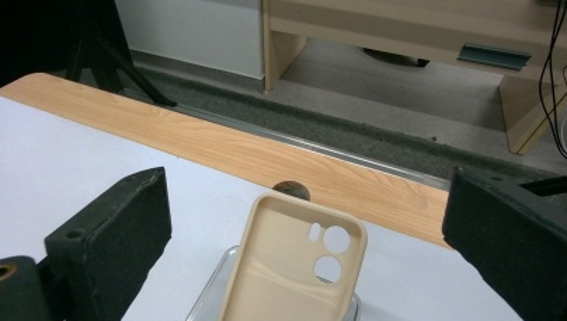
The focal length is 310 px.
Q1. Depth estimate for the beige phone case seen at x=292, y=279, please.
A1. The distance between the lens and the beige phone case seen at x=292, y=279 is 0.209 meters.

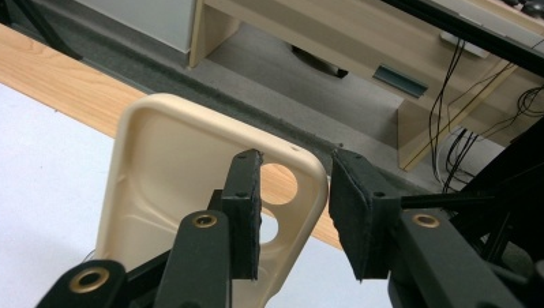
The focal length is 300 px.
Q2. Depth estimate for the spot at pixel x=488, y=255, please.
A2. The distance between the lens and the spot at pixel x=488, y=255 is 0.984 meters.

